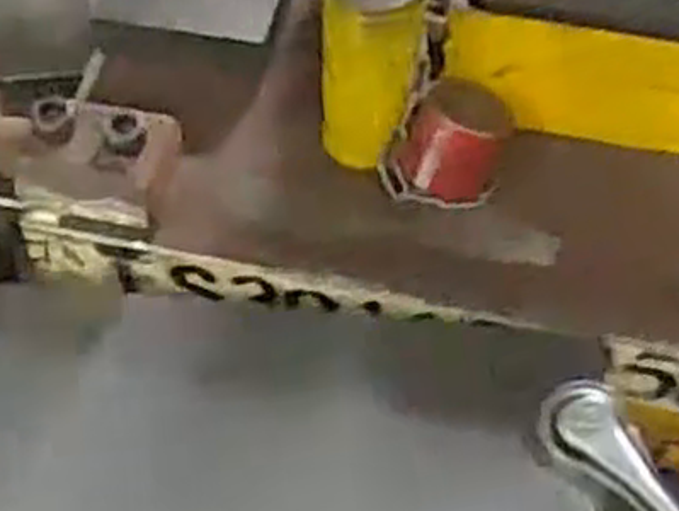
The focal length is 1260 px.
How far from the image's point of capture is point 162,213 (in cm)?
54.1

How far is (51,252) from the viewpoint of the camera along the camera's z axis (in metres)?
0.544

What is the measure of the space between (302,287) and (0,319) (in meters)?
0.128

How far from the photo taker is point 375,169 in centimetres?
54.1

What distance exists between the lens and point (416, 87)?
522mm

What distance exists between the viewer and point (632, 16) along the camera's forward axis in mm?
503

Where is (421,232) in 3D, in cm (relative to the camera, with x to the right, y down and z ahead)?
(3.5, -1.0, 54.0)

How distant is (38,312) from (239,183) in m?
0.102

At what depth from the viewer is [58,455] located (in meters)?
0.529

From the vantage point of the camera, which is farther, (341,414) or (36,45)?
(36,45)

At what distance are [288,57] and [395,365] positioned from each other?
0.145 metres

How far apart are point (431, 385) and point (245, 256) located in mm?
97

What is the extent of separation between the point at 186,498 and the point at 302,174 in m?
0.148

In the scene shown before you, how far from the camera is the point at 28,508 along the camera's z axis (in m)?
0.523

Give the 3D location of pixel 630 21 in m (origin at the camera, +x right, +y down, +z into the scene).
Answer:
(0.115, -0.092, 0.504)

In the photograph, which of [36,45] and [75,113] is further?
[36,45]

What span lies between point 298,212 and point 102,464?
13.7cm

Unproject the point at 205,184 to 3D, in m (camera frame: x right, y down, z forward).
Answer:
(-0.058, -0.030, 0.544)

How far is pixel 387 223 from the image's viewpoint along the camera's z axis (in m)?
0.543

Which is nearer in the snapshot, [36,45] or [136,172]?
[136,172]

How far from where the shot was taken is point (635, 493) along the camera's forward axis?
43.3 cm
